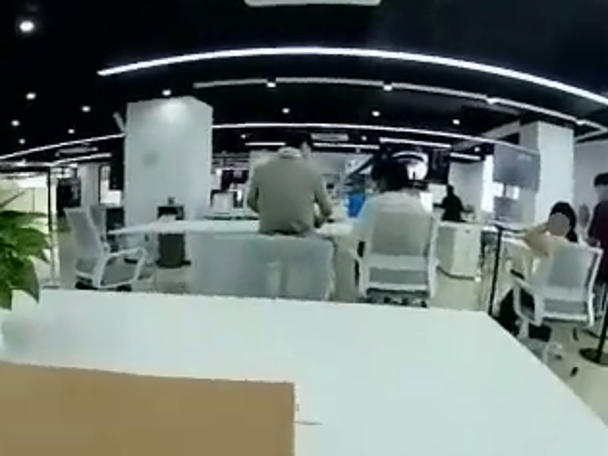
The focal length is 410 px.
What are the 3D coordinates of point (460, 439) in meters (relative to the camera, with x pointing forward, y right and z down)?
(0.451, 0.211, 0.264)

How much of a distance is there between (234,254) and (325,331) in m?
0.612

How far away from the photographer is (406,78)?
5.189 m

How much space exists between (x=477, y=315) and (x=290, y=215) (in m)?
1.879

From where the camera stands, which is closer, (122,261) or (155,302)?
(155,302)

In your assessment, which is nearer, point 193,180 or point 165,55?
point 165,55

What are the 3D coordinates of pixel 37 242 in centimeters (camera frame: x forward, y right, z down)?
(70.0, -53.5, 0.5)

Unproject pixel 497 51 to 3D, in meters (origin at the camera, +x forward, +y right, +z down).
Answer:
(3.762, 2.055, -1.999)

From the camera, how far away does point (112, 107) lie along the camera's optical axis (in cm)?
546.5

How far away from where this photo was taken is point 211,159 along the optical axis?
6012 mm

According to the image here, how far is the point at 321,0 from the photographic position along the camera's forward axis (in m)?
2.660

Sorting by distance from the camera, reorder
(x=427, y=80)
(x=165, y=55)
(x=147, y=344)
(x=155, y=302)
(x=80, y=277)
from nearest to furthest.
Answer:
(x=147, y=344)
(x=155, y=302)
(x=80, y=277)
(x=165, y=55)
(x=427, y=80)

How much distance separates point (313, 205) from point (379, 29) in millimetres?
2104

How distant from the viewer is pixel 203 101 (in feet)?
19.595

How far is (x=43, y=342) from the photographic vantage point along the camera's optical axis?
71.6 centimetres

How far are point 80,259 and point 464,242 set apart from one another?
4.694 m

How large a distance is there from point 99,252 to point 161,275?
6.885 ft

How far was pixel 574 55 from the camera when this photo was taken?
3367 mm

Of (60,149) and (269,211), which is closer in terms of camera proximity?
(269,211)

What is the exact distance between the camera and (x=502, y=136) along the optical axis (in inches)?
258.73

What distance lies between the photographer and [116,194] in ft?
18.752

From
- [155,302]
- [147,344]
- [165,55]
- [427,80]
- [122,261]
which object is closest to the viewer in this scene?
[147,344]

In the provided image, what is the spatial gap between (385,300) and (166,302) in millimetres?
1796
